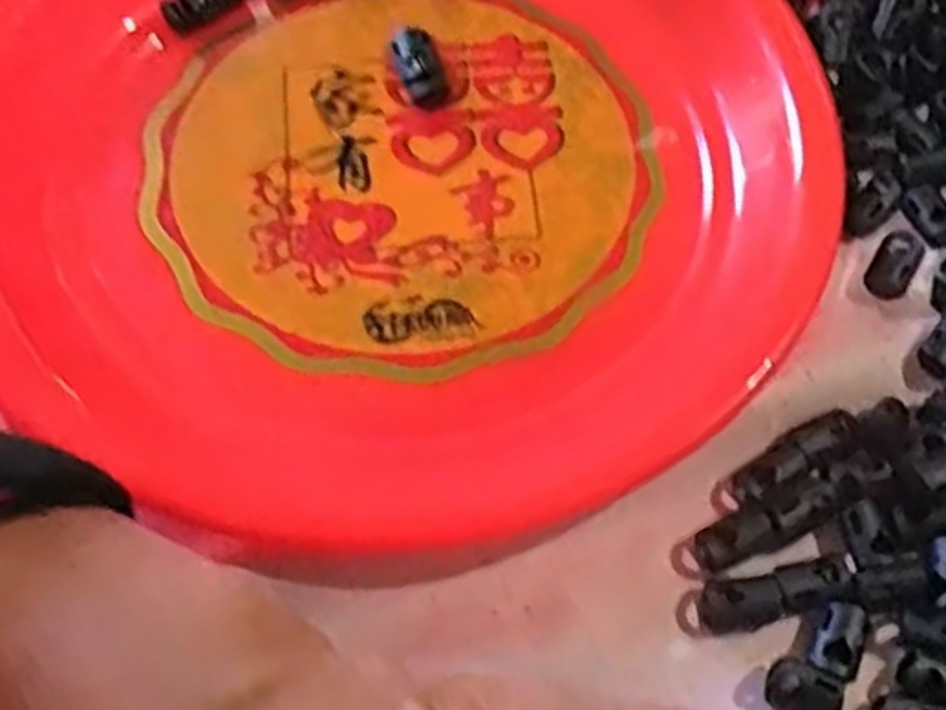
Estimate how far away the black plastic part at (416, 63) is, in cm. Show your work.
Opposite edges: (401, 28), (437, 109)
Real size: about 2.8 cm
Size in pixels = sqrt((437 - 401)^2 + (109 - 28)^2) = 89 px
Focal length: about 1060 px
Depth = focal length * real size / size in pixels = 1060 * 2.8 / 89 = 33.3 cm
